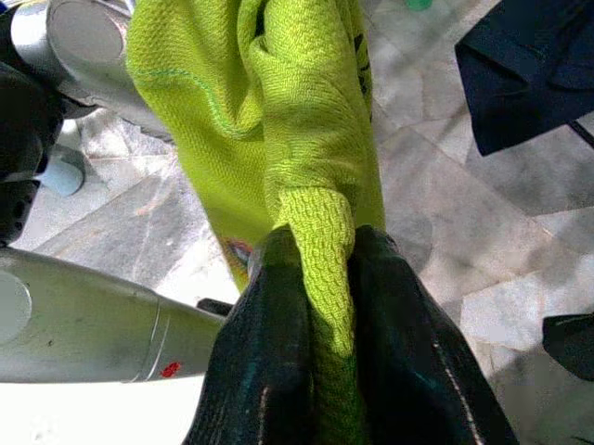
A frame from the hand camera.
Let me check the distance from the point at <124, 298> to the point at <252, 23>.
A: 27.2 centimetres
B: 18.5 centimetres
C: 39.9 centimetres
A
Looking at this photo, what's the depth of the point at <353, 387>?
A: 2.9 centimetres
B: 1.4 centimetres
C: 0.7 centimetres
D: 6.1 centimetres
D
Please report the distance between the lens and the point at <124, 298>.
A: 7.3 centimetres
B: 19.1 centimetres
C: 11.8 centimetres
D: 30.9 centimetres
D
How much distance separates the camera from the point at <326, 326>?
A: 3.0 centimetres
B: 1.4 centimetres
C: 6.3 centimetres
C
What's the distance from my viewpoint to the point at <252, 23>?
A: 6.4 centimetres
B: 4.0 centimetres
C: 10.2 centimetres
C
